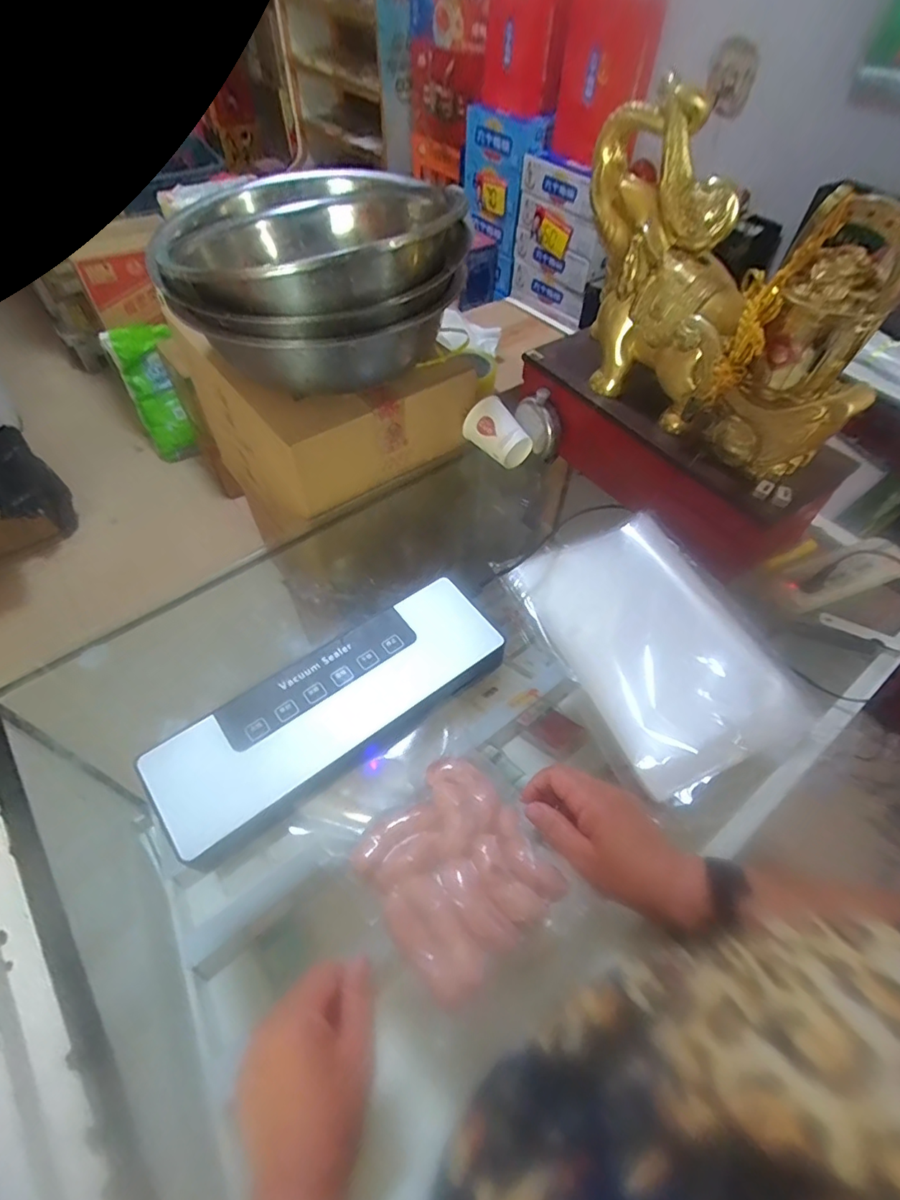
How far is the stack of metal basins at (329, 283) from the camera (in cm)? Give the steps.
Edge pixels: (145, 260), (467, 260)
True size ≈ 40.6 cm
Size in pixels = 467 − 145 = 322 px
Focal length ≈ 540 px
Distance from the camera = focal length × true size ÷ size in pixels = 540 × 40.6 ÷ 322 = 68.1 cm
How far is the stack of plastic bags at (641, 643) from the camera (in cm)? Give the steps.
Edge pixels: (591, 535), (739, 765)
True size ≈ 30.0 cm
Size in pixels = √((739 − 591)² + (765 − 535)²) = 274 px
Distance from the camera = focal length × true size ÷ size in pixels = 540 × 30.0 ÷ 274 = 59.1 cm
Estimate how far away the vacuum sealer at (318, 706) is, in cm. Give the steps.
Edge pixels: (161, 827), (489, 621)
True size ≈ 37.7 cm
Size in pixels = √((489 − 161)² + (827 − 621)²) = 387 px
Distance from the camera = focal length × true size ÷ size in pixels = 540 × 37.7 ÷ 387 = 52.6 cm
